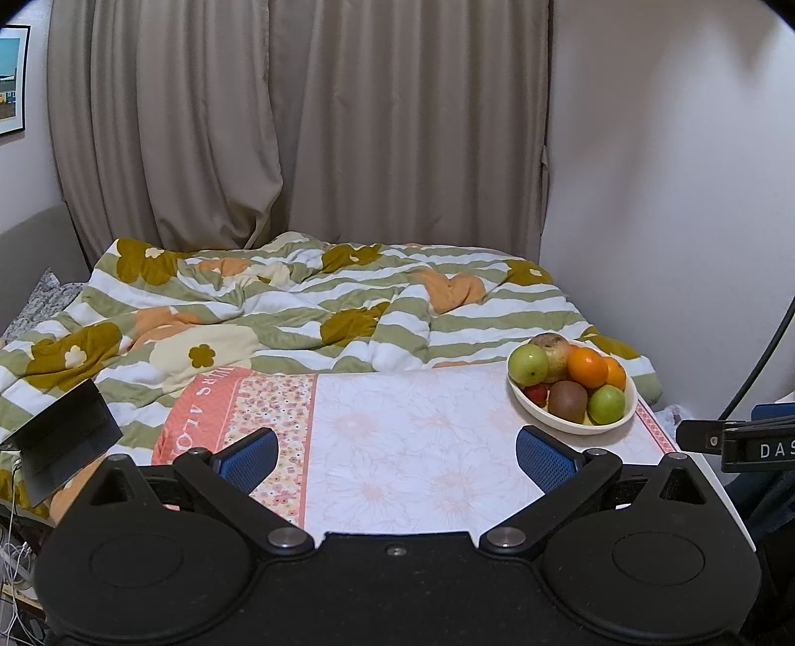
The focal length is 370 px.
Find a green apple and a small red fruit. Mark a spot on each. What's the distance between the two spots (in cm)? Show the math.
Green apple: at (528, 364), depth ~ 43.9 cm
Small red fruit: at (536, 393), depth ~ 45.5 cm
Offset across the image ~ 4.3 cm
Depth offset = 45.5 - 43.9 = 1.6 cm
Straight-line distance = sqrt(offset across the image**2 + depth offset**2) = sqrt(4.3**2 + 1.6**2) = 4.6 cm
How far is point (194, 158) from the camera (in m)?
1.121
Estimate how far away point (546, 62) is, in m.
1.092
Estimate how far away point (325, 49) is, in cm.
103.1
